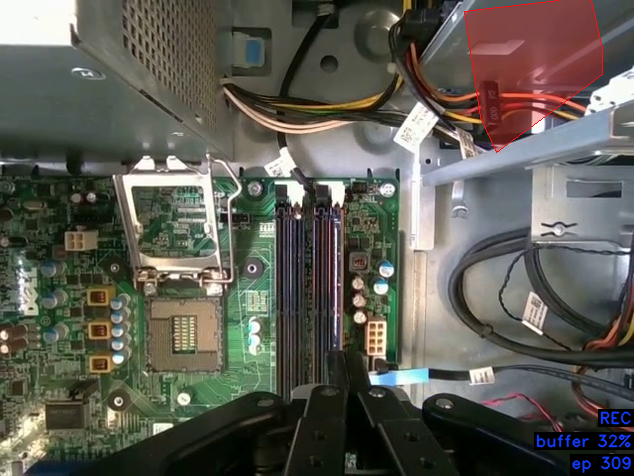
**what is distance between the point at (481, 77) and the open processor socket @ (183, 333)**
0.202 m

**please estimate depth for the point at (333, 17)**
0.216 m

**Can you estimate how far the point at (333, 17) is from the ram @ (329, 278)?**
0.145 m

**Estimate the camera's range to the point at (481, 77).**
0.186 m

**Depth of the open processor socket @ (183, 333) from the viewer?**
0.215 m

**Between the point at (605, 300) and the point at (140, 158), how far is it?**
0.278 m

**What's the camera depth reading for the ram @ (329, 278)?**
0.209 m

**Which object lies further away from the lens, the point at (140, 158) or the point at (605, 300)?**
the point at (605, 300)

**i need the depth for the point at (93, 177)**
0.208 m

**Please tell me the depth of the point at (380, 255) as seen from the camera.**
0.215 m

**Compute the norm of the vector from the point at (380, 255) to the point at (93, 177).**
0.160 m

